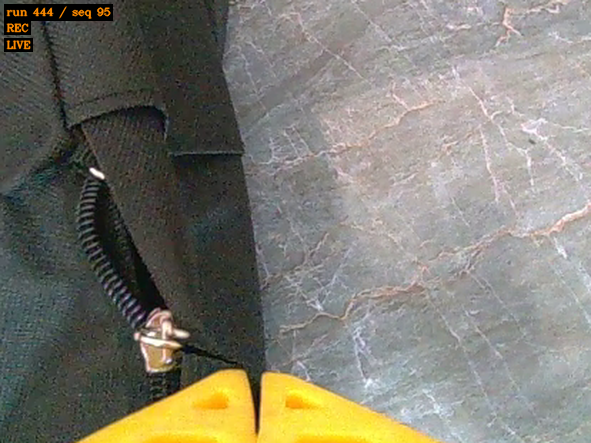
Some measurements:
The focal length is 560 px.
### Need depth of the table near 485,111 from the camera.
7.5 in.

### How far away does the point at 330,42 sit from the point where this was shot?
8.1 in.

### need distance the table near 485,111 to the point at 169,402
6.0 in.

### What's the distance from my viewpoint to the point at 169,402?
3.1 in.

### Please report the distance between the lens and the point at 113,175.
4.4 in.

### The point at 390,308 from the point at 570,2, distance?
4.7 in.

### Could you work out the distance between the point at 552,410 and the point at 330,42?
5.8 in.

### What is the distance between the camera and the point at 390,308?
7.9 in.

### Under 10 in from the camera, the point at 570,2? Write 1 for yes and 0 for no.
1

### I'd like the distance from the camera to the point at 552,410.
7.3 in.

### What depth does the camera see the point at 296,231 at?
8.3 in.

